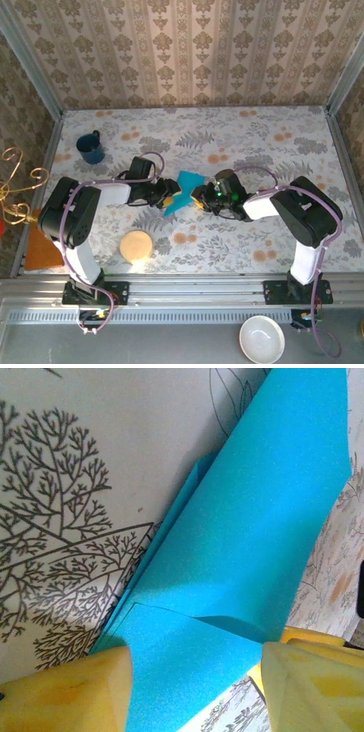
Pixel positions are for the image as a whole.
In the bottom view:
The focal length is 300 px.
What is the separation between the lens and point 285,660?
76 millimetres

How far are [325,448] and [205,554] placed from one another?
0.07 meters

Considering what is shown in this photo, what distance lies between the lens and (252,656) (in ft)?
0.46

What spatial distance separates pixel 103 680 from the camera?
2.76 inches

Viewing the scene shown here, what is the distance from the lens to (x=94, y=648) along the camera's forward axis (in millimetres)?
85

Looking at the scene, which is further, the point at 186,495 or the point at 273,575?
the point at 273,575

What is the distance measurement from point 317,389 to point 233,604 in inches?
3.30

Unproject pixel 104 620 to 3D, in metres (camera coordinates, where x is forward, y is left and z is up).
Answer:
(0.084, 0.022, -0.020)

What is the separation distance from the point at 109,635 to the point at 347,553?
26.3 centimetres

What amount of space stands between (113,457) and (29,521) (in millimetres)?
23

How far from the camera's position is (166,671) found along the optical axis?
4.41 inches

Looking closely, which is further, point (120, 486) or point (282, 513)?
point (282, 513)

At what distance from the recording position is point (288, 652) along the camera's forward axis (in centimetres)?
8.1

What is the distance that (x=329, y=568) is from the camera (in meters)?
0.25

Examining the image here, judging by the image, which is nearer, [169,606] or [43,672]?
[43,672]

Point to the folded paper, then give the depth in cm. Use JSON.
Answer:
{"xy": [264, 520], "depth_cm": 10.9}

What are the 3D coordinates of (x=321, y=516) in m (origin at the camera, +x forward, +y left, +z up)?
(0.133, -0.064, 0.015)

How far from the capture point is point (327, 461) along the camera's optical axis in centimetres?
11.8
